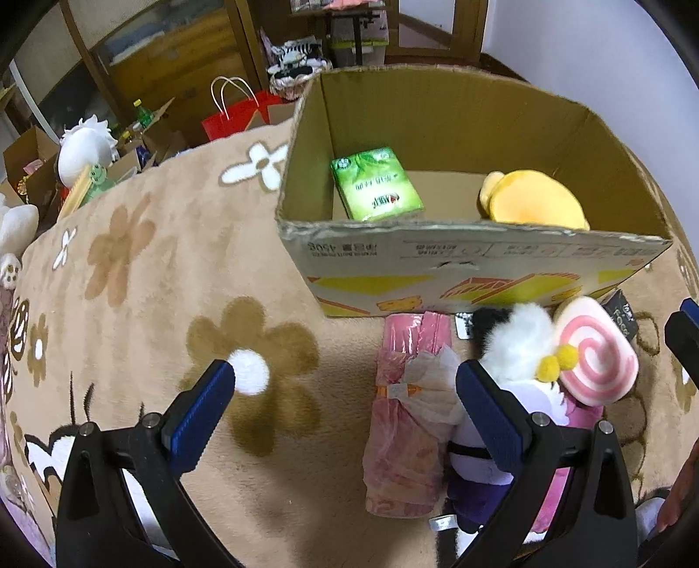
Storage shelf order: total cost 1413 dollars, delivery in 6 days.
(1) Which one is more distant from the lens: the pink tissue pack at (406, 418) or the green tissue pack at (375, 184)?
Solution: the green tissue pack
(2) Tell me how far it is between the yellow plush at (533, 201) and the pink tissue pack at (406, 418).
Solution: 17.1 cm
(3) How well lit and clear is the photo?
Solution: The scene is evenly and brightly lit, and most objects are clear enough to make out.
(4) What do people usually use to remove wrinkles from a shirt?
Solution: A clothes iron
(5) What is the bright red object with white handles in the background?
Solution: A bag
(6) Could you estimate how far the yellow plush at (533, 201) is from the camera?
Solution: 15.4 cm
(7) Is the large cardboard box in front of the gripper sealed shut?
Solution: No, it's open.
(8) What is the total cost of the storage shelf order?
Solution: 1413 dollars
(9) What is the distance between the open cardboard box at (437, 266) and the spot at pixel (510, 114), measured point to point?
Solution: 16.6 cm
